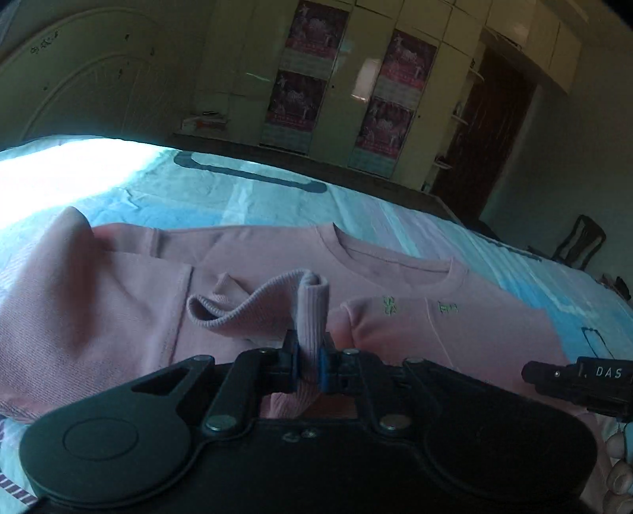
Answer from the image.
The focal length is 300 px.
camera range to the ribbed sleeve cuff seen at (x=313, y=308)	12.3 centimetres
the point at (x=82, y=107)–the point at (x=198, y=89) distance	149.2 centimetres
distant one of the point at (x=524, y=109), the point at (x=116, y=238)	the point at (x=524, y=109)
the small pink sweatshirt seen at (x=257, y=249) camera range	28.5 centimetres
